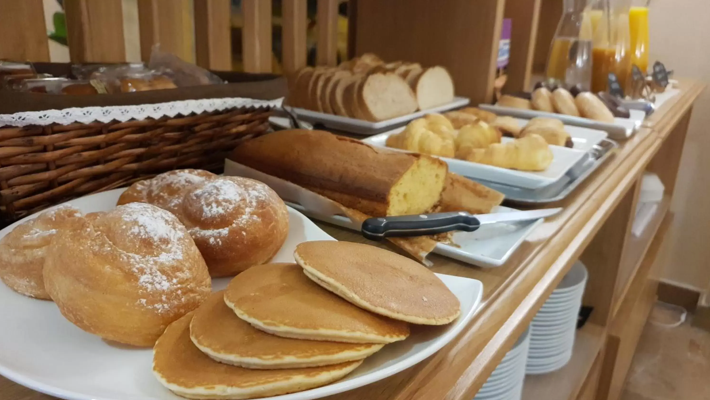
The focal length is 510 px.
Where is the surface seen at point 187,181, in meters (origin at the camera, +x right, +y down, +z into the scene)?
(-0.19, -0.02, 0.58)

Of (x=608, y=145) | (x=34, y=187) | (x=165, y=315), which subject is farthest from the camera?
(x=608, y=145)

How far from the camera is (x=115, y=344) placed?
15.6 inches

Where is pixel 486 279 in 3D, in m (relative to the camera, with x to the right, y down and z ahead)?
(0.15, 0.09, 0.56)

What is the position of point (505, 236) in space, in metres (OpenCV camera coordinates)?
(0.19, 0.05, 0.64)

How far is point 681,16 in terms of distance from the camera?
2.27 metres

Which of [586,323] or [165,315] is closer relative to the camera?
[165,315]

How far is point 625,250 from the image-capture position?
3.99 feet

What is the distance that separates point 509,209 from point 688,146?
2092mm

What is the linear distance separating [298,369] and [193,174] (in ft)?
1.08

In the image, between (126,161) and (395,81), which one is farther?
(395,81)

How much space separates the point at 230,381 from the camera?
336 mm

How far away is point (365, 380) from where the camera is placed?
13.9 inches

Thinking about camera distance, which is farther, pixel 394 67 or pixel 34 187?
pixel 394 67

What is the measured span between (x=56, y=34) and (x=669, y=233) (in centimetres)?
245

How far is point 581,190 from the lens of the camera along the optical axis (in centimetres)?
84

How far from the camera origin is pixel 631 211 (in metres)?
1.15

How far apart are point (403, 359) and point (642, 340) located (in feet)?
7.40

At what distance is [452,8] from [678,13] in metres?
1.50

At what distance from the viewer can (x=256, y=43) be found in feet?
3.86

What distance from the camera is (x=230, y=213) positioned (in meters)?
0.51

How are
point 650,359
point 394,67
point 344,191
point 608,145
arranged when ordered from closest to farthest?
point 344,191 → point 608,145 → point 394,67 → point 650,359

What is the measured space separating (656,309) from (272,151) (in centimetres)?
242
